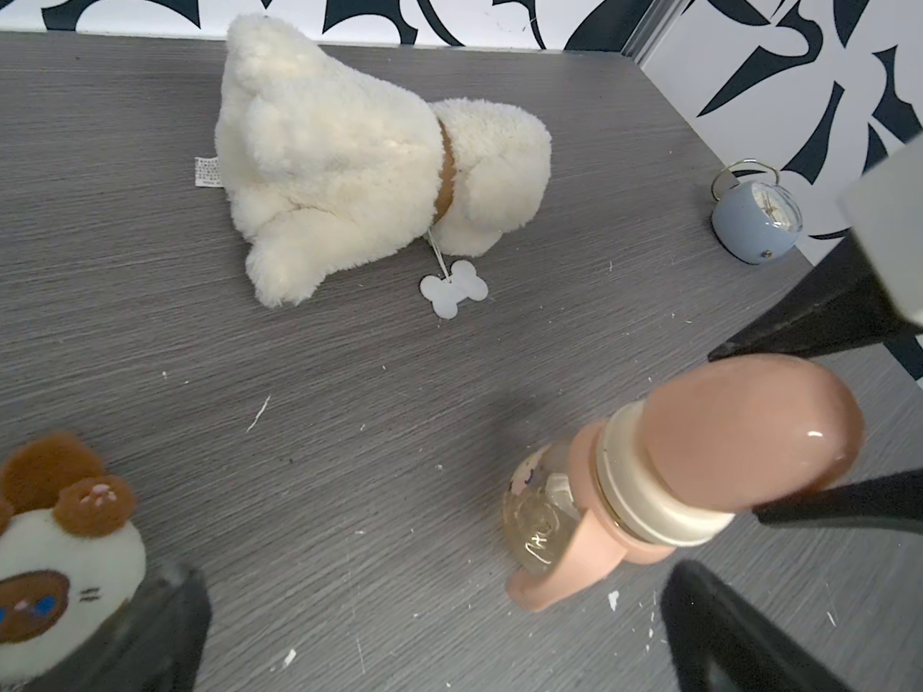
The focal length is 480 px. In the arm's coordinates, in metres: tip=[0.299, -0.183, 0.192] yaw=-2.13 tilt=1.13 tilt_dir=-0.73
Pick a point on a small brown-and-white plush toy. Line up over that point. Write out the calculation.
Small brown-and-white plush toy: at (24, 569)
Spot straight below the gripper: (307, 650)
Gap right in the image: about -0.114 m
Gap up in the image: about 0.020 m
Image right, in the arm's axes = (cos(yaw), sin(yaw)) = (cos(-2.13), sin(-2.13)) = (-0.531, -0.848)
Image up, in the arm's axes = (-sin(yaw), cos(yaw)) = (0.848, -0.531)
Move = gap right * image right + gap up * image up = -0.114 * (-0.531, -0.848) + 0.020 * (0.848, -0.531) = (0.077, 0.086) m
Goal = tip + move = (0.299, -0.183) + (0.077, 0.086) = (0.376, -0.097) m
Length of the move = sqrt(0.077^2 + 0.086^2) = 0.115 m
Lined up already (within 0.02 m)? 0.115 >= 0.02, so no
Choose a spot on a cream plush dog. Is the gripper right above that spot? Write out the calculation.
Cream plush dog: at (349, 164)
Spot straight below the gripper: (307, 650)
Gap right in the image: about -0.019 m (as if seen from straight overhead; perspective puts the point's pixel right of the landing spot)
Gap up in the image: about 0.217 m
Image right, in the arm's axes = (cos(yaw), sin(yaw)) = (cos(-2.13), sin(-2.13)) = (-0.531, -0.848)
Image up, in the arm's axes = (-sin(yaw), cos(yaw)) = (0.848, -0.531)
Move = gap right * image right + gap up * image up = -0.019 * (-0.531, -0.848) + 0.217 * (0.848, -0.531) = (0.194, -0.099) m
Goal = tip + move = (0.299, -0.183) + (0.194, -0.099) = (0.493, -0.282) m
Length of the move = sqrt(0.194^2 + (-0.099)^2) = 0.218 m
Lined up (within 0.02 m)? 0.218 >= 0.02, so no
